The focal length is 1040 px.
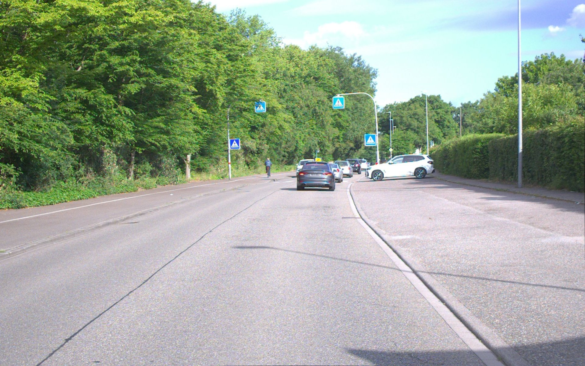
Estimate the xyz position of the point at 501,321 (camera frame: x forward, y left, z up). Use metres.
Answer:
(9.69, -1.96, -1.31)

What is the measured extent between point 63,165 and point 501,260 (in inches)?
1238

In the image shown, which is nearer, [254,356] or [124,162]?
[254,356]

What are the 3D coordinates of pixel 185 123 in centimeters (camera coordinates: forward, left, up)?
(6005, 604, 318)

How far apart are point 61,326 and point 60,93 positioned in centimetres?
3143

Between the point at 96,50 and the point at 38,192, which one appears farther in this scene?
the point at 96,50

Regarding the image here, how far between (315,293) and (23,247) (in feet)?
30.6

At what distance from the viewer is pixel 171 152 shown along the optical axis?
60292mm

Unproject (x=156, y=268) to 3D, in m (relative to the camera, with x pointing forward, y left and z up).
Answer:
(15.12, 1.95, -1.29)

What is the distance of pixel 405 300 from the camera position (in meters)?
11.3

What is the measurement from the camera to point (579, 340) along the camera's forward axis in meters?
8.62

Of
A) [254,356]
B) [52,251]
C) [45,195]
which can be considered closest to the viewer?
[254,356]

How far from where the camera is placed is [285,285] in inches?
504

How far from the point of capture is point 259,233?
21632mm

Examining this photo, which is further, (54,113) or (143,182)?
(143,182)

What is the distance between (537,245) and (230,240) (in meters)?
6.19

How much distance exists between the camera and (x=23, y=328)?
32.8ft

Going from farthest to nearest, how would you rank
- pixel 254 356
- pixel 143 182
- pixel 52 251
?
pixel 143 182, pixel 52 251, pixel 254 356

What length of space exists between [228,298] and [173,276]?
8.18 ft

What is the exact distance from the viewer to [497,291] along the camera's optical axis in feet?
38.2

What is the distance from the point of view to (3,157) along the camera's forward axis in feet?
118

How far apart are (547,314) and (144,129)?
4784cm

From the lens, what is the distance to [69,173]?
42773 millimetres
